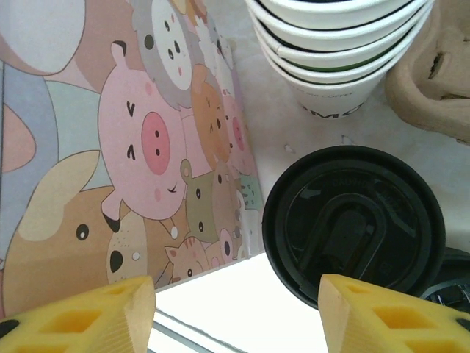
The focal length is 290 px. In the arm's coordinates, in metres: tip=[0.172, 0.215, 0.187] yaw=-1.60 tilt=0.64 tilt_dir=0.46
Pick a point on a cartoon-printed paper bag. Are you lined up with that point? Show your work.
Cartoon-printed paper bag: pixel (129, 176)
Going straight down, the gripper lands at: (274, 258)
Offset right in the image ~ -0.045 m
Offset up in the image ~ 0.039 m
Image right, in the arm's axes = (cos(yaw), sin(yaw)) = (cos(-1.60), sin(-1.60)) = (-0.029, -1.000)
Image up, in the arm's axes = (-sin(yaw), cos(yaw)) = (1.000, -0.029)
Move = offset right * image right + offset up * image up = -0.045 * (-0.029, -1.000) + 0.039 * (1.000, -0.029) = (0.040, 0.044) m
Goal = tip + move = (0.172, 0.215) + (0.040, 0.044) = (0.212, 0.259) m
Distance to move = sqrt(0.040**2 + 0.044**2) = 0.059 m
Lined up (within 0.02 m)? 0.059 >= 0.02, so no
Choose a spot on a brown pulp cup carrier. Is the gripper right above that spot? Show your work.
Brown pulp cup carrier: pixel (428, 84)
Going straight down, the gripper lands at: (274, 258)
Offset right in the image ~ 0.098 m
Offset up in the image ~ 0.116 m
Image right, in the arm's axes = (cos(yaw), sin(yaw)) = (cos(-1.60), sin(-1.60)) = (-0.029, -1.000)
Image up, in the arm's axes = (-sin(yaw), cos(yaw)) = (1.000, -0.029)
Move = offset right * image right + offset up * image up = 0.098 * (-0.029, -1.000) + 0.116 * (1.000, -0.029) = (0.113, -0.101) m
Goal = tip + move = (0.172, 0.215) + (0.113, -0.101) = (0.285, 0.114) m
Distance to move = sqrt(0.113**2 + (-0.101)**2) = 0.152 m
Lined up (within 0.02 m)? 0.152 >= 0.02, so no
